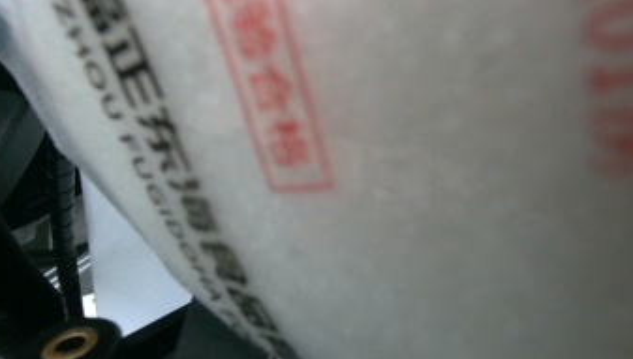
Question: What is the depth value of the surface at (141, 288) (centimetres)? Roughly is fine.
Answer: Around 22 centimetres

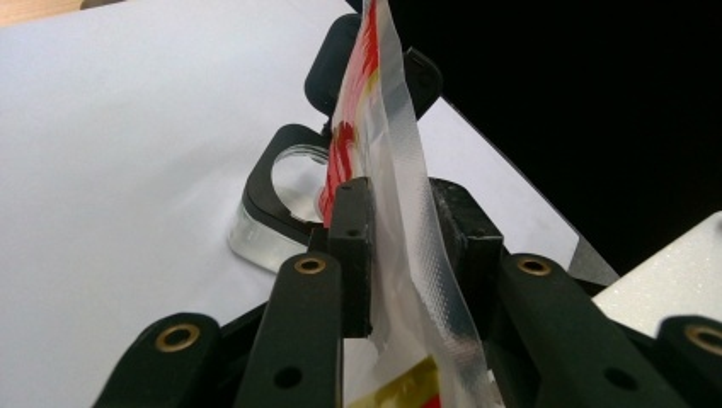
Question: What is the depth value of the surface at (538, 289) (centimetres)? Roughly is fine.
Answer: Around 7 centimetres

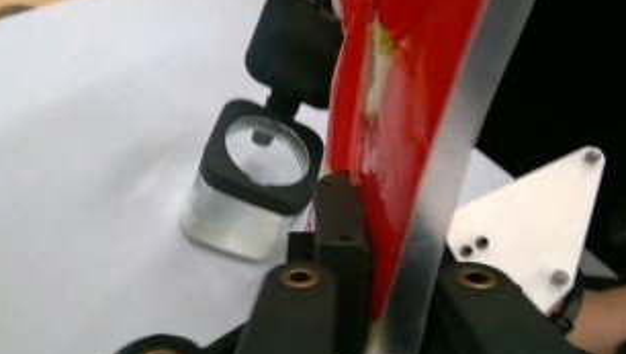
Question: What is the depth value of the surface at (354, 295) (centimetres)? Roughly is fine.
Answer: Around 8 centimetres

